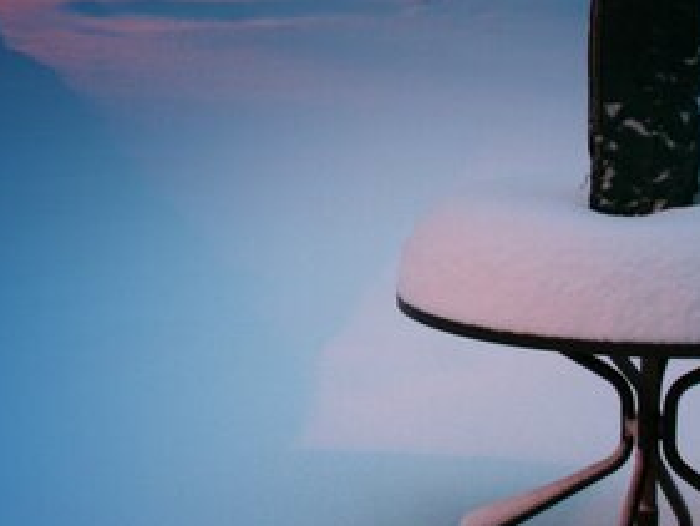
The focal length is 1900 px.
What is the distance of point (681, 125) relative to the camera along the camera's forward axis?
17.0 ft

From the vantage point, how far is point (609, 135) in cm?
519

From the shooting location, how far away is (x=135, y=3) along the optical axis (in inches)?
689

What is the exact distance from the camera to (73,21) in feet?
53.6

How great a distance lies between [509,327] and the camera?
471 cm

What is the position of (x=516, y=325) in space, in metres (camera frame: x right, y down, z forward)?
(0.41, 0.15, 4.70)

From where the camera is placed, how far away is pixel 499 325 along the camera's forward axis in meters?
4.73

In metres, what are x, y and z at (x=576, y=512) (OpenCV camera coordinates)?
(0.71, 0.77, 5.92)

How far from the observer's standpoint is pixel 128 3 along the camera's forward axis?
1748 centimetres

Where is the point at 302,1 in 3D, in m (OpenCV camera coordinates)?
(-0.45, -2.49, 18.09)

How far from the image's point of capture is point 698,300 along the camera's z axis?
15.1ft

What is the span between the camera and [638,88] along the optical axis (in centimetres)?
517
